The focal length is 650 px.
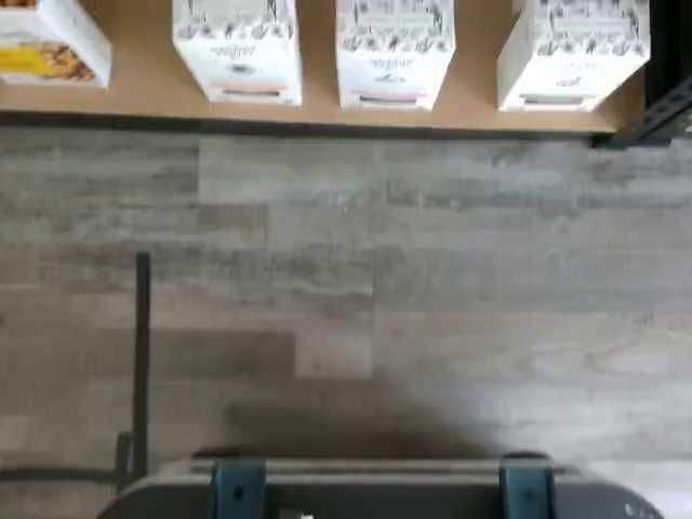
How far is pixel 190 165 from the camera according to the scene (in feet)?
2.996

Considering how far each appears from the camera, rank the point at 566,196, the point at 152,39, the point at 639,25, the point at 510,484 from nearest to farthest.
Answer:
the point at 510,484
the point at 639,25
the point at 152,39
the point at 566,196

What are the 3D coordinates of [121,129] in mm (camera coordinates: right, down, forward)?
(-325, -198, 913)

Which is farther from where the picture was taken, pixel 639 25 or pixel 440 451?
pixel 440 451

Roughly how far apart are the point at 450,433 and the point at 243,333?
1.020ft

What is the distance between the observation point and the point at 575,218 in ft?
2.990

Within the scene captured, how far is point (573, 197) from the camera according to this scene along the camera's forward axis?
0.914m

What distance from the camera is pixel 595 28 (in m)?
0.667

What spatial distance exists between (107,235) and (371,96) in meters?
0.412

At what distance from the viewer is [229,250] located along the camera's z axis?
35.58 inches

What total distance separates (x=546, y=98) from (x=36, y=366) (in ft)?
2.467

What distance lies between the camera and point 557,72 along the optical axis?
0.712 meters

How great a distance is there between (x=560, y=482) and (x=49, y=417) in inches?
26.66

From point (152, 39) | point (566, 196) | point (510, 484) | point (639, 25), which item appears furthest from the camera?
point (566, 196)

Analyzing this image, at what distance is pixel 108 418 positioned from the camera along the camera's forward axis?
0.885 meters

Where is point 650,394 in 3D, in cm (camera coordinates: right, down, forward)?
(40.0, 16.6, 89.0)

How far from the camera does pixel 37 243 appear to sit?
0.905 m

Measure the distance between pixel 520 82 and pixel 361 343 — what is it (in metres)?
0.389

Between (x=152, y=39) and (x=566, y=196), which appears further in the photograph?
(x=566, y=196)

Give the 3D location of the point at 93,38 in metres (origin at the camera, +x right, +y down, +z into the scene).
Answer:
(-0.314, -0.279, 0.788)

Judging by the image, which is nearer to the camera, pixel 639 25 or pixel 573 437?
pixel 639 25

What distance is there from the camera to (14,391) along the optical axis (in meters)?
0.888

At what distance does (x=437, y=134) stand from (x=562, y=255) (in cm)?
24.1
